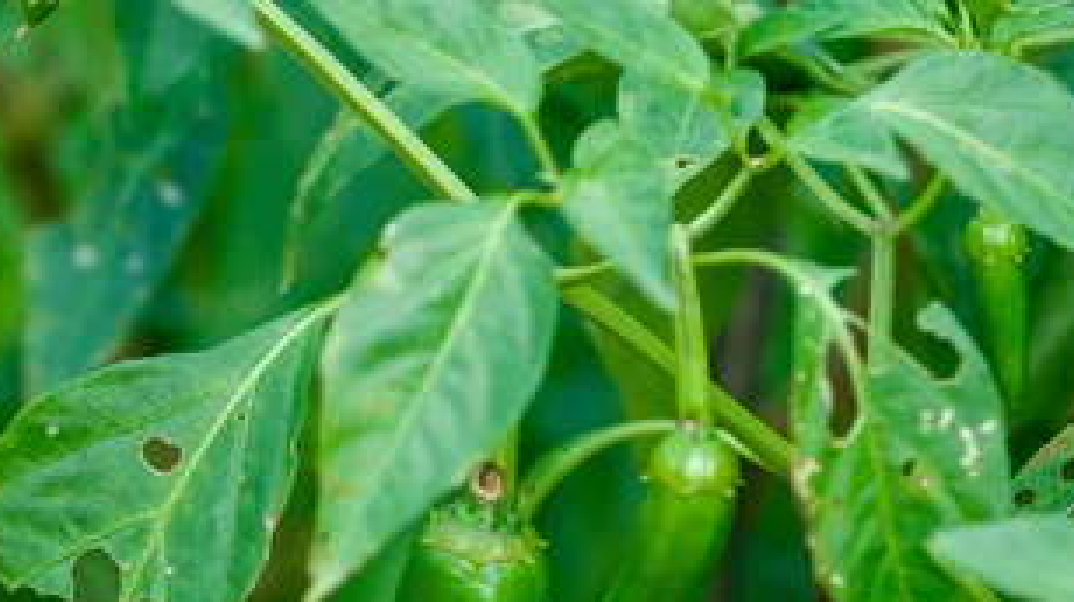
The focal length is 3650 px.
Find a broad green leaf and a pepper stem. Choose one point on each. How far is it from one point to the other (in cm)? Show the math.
Broad green leaf: at (162, 547), depth ≈ 57.8 cm
Pepper stem: at (690, 330), depth ≈ 54.5 cm
Offset across the image ≈ 8.9 cm
Depth offset = 57.8 - 54.5 = 3.3 cm
Distance = √(offset across the image² + depth offset²) = √(8.9² + 3.3²) = 9.5 cm
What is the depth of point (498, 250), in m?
0.516
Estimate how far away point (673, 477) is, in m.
0.570
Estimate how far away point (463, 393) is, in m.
0.503
